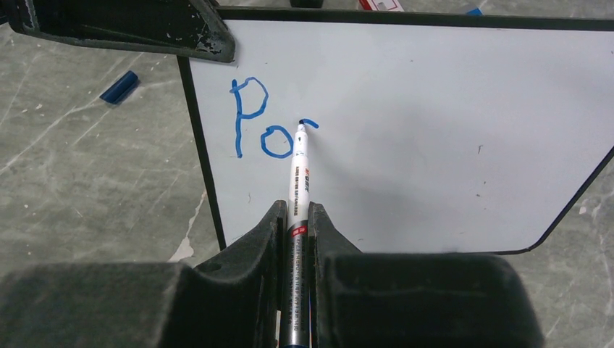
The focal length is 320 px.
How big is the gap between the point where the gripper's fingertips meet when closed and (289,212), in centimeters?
0.8

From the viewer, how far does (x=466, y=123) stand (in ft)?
0.67

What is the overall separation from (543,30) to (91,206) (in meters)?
0.38

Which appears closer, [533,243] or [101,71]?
[533,243]

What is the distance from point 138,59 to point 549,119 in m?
0.39

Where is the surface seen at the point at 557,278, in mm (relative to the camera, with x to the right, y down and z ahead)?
(264, 114, 334)

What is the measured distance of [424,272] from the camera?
1.34 inches

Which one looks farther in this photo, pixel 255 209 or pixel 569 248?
pixel 569 248

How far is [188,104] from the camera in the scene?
7.31 inches

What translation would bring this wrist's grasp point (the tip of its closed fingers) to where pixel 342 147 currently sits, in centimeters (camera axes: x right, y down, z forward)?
(2.6, -3.5, 6.2)

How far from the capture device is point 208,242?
0.30m

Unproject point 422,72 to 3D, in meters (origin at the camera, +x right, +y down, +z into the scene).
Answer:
(0.063, -0.058, 0.180)

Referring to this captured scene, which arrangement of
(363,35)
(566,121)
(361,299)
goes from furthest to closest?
(566,121)
(363,35)
(361,299)

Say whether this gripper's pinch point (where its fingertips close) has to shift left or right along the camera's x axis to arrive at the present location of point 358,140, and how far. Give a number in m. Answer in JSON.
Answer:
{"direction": "right", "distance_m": 0.036}

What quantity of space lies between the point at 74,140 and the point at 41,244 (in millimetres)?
103

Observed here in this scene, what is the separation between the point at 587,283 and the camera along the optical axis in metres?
0.34

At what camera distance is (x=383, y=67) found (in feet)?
0.58

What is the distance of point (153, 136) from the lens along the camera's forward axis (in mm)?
324

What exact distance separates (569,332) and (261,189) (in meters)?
0.35

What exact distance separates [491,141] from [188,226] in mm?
271

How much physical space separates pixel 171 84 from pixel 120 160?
3.79 inches

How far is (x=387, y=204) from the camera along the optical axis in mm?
248

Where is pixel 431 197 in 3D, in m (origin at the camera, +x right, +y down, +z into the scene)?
(0.094, 0.020, 0.247)

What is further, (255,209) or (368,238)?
(368,238)

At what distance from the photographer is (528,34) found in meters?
0.17

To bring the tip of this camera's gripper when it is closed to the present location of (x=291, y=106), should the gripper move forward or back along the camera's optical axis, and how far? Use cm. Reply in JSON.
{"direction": "forward", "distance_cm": 4.0}

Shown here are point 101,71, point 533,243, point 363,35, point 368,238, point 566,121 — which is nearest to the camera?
point 363,35
